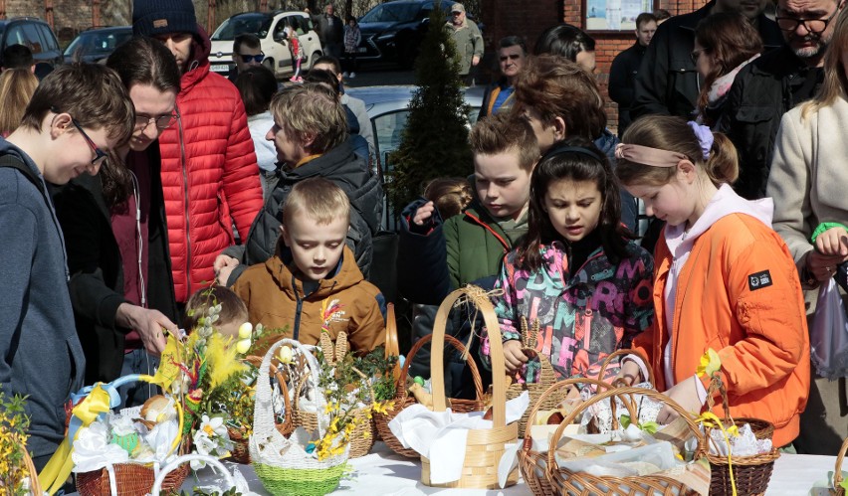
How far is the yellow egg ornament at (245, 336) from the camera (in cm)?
253.3
